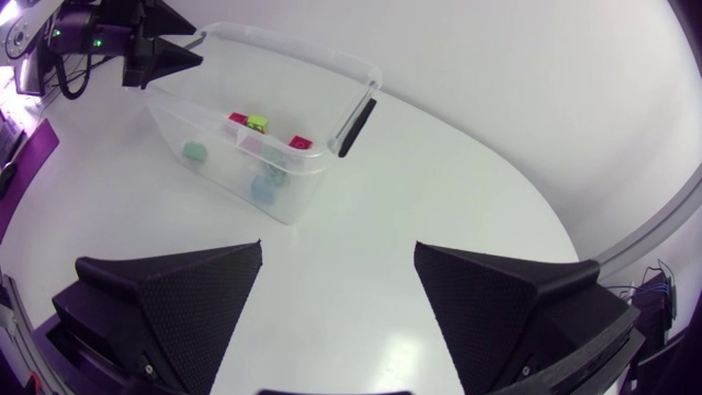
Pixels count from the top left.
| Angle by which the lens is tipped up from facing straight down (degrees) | 35 deg |
